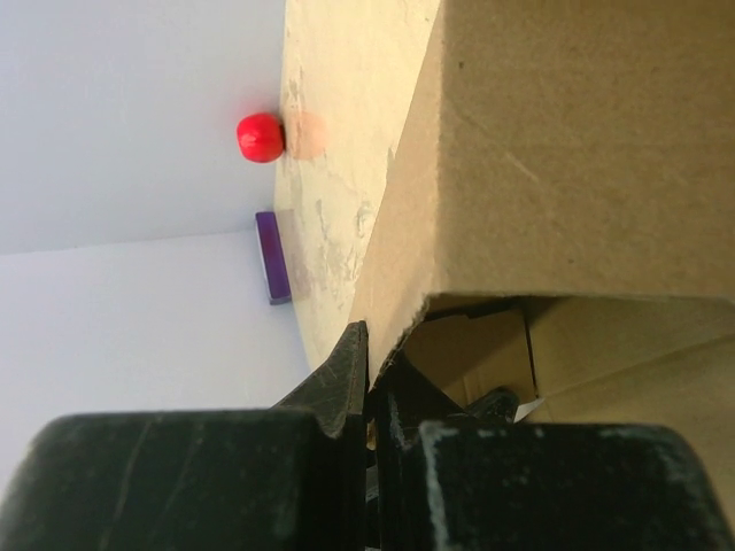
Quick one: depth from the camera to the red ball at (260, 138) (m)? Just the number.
0.69
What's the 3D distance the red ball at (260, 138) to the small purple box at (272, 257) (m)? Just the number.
0.28
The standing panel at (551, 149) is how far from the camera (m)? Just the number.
0.07
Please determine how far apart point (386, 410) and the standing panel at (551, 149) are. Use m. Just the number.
0.05
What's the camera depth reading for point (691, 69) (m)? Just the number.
0.08
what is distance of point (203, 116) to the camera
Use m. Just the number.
0.71
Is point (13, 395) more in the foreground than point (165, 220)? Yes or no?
yes
